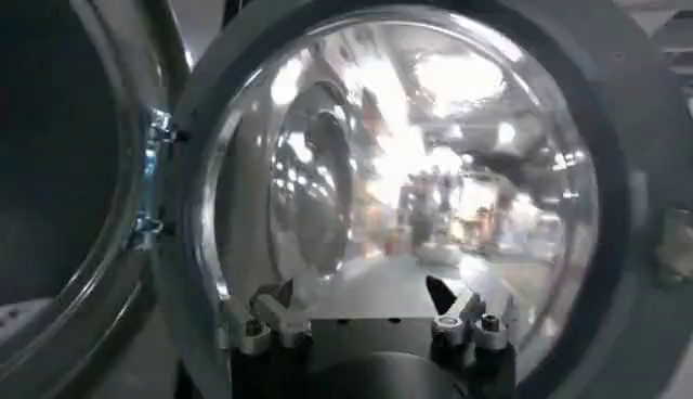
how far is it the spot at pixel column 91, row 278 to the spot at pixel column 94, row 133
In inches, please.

5.9 inches

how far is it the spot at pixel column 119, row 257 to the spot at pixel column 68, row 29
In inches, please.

8.9 inches

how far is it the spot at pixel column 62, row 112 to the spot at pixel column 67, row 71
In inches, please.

1.6 inches

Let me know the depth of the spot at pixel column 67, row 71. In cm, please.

34.2 centimeters

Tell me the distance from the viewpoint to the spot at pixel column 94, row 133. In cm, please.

37.0 centimeters

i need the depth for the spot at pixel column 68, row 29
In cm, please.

33.3 centimeters

